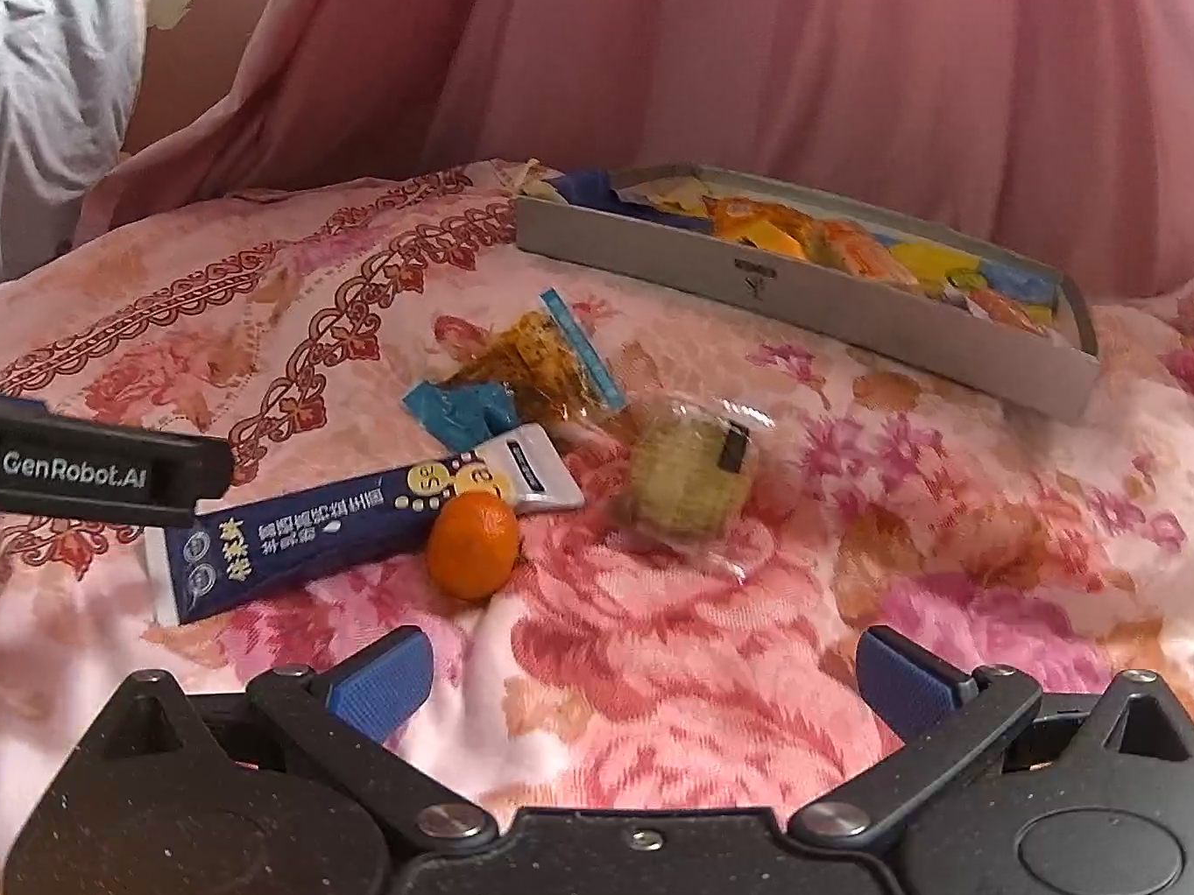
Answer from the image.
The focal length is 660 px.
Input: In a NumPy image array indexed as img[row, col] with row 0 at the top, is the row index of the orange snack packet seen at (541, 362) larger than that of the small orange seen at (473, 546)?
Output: No
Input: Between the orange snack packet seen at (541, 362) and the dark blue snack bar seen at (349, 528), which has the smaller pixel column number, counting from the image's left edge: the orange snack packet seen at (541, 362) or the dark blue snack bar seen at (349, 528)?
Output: The dark blue snack bar
